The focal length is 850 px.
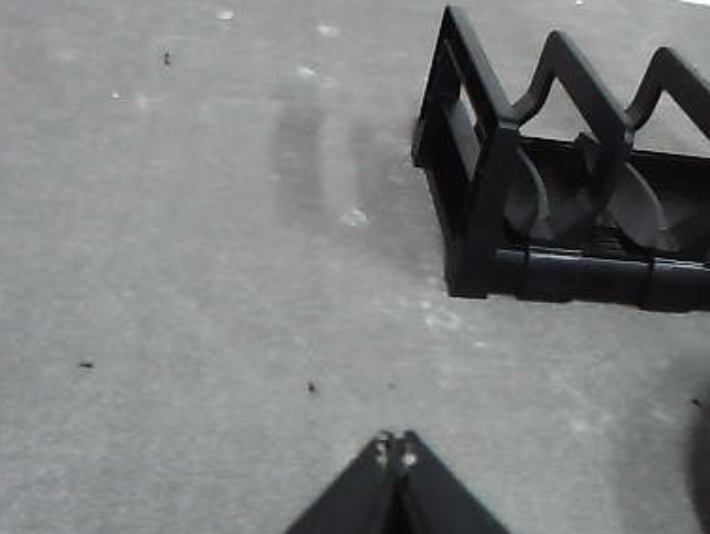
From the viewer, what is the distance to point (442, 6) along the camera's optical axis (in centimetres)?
63.8

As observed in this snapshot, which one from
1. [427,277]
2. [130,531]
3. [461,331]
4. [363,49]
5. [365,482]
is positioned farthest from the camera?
[363,49]

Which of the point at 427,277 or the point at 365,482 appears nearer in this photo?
the point at 365,482

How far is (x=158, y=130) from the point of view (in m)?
0.417

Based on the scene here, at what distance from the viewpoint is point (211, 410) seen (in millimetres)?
277

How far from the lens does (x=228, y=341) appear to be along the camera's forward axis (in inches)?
11.97

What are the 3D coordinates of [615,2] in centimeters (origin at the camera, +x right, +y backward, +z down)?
(22.3, -72.9, -22.6)

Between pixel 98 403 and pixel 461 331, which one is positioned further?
pixel 461 331

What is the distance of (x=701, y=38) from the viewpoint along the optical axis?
26.97 inches

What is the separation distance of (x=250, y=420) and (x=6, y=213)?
0.464 ft

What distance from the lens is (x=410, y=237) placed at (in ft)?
1.244

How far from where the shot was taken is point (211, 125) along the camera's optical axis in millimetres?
430

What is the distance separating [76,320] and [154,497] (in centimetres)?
8.2

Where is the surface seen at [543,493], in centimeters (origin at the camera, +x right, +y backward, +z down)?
(6.1, -27.1, 7.3)

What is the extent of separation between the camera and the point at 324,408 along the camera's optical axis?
285 millimetres

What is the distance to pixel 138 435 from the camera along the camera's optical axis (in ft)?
0.867

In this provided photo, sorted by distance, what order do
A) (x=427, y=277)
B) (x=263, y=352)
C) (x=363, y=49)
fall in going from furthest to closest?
(x=363, y=49), (x=427, y=277), (x=263, y=352)

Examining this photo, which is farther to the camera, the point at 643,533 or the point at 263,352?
the point at 263,352

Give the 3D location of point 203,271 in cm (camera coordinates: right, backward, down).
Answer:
(-5.9, -33.4, 0.2)

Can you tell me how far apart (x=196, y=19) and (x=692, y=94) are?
30.1 cm

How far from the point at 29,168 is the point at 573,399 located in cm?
24.4

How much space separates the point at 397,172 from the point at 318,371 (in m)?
0.154

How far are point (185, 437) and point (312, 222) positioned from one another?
0.135 metres
